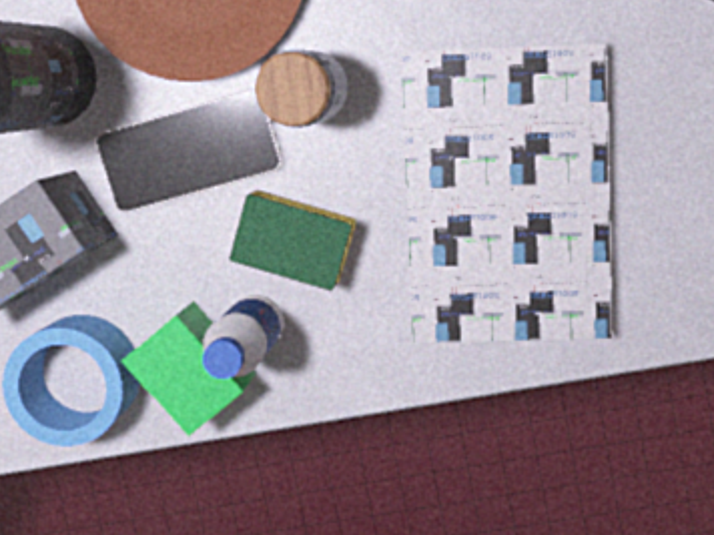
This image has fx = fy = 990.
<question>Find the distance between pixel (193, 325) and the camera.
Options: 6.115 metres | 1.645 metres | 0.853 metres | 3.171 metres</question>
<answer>0.853 metres</answer>
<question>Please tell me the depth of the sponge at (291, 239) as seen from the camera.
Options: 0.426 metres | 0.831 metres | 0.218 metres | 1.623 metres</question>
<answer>0.831 metres</answer>
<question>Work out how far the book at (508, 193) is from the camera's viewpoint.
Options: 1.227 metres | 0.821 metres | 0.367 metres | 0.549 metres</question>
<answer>0.821 metres</answer>
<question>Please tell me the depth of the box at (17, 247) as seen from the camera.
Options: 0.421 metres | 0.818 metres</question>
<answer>0.818 metres</answer>
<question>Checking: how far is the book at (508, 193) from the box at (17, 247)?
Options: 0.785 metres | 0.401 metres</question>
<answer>0.401 metres</answer>
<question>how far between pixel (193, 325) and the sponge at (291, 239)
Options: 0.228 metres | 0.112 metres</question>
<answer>0.112 metres</answer>
